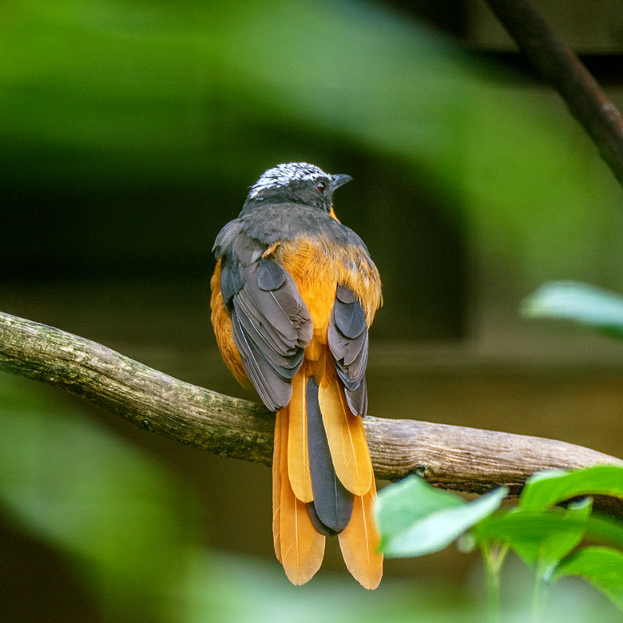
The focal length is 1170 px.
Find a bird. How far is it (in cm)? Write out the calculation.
Pixel: (306, 360)
Edge pixels: (277, 165), (367, 587)
Apparent size = sqrt((367 - 277)**2 + (587 - 165)**2) = 431 px
Physical size ~ 18.3 cm
Distance from the camera = focal length * physical size / apparent size = 1170 * 18.3 / 431 = 49.7 cm
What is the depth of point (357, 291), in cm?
52.9
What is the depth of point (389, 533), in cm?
24.5
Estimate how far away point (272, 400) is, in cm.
46.9
